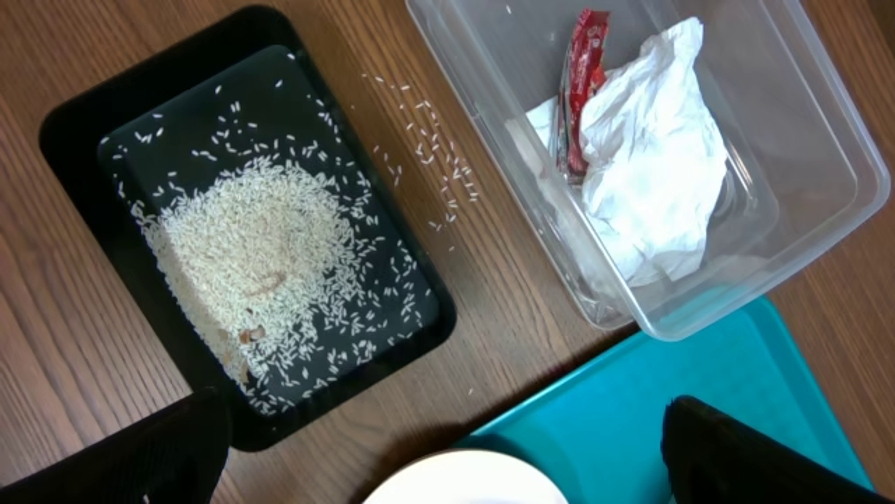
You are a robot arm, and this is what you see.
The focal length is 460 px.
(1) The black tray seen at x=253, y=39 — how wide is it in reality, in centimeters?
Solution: Probably around 19.4 cm.
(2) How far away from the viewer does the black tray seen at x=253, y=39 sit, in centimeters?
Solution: 33.3 cm or so.
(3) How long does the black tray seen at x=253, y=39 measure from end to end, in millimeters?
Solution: Probably 275 mm.
